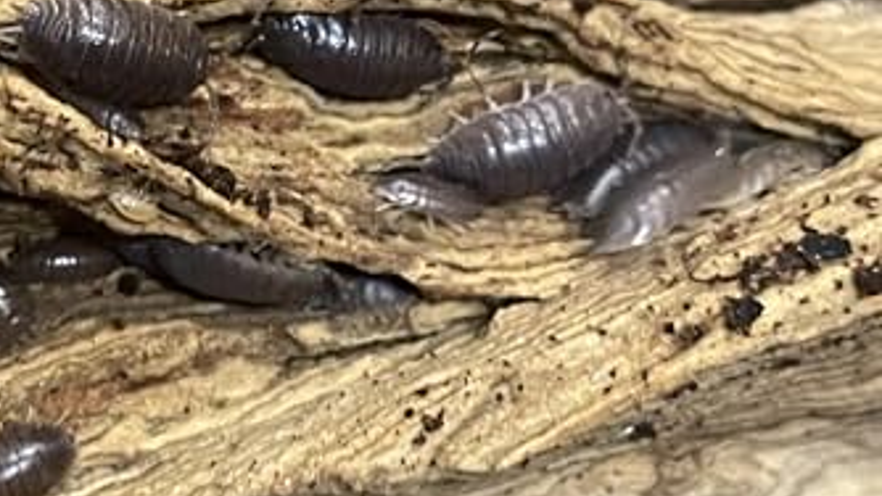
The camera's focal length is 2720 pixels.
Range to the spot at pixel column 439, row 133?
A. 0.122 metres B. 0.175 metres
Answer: B. 0.175 metres
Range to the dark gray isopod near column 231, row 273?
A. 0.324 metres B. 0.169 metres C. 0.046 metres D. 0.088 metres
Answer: B. 0.169 metres
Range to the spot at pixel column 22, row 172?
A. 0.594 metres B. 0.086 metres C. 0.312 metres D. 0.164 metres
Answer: D. 0.164 metres
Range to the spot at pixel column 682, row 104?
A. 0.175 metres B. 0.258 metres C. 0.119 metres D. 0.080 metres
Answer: A. 0.175 metres
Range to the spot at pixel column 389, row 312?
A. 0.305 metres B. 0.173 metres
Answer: B. 0.173 metres
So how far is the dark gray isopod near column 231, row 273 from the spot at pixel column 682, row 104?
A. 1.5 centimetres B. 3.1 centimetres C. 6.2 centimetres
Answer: B. 3.1 centimetres
